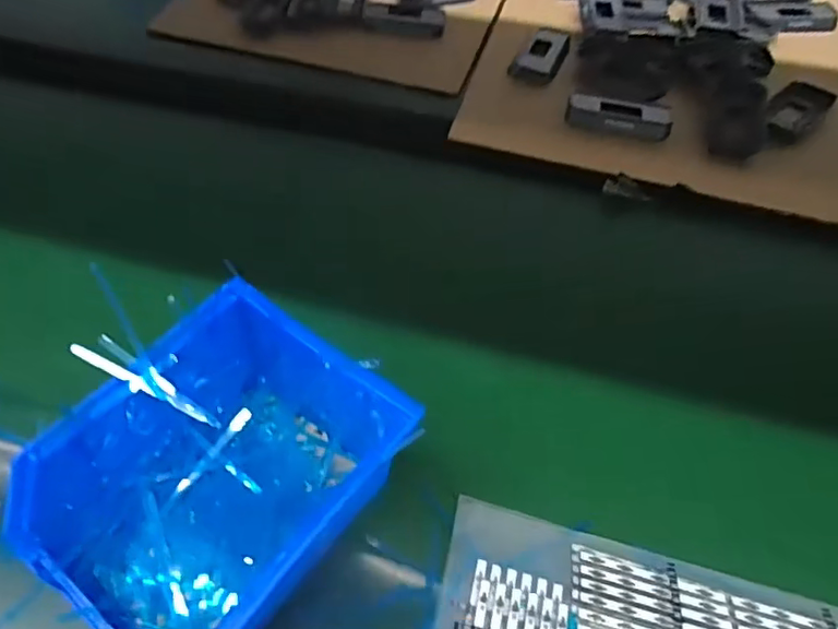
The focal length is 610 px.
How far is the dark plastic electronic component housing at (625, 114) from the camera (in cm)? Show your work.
Endpoints: (566, 109), (672, 124)
True size ≈ 8.1 cm
Size in the image = √((672 - 566)² + (124 - 109)²) = 107 px
Depth = focal length × true size / size in the image = 610 × 8.1 / 107 = 46.2 cm
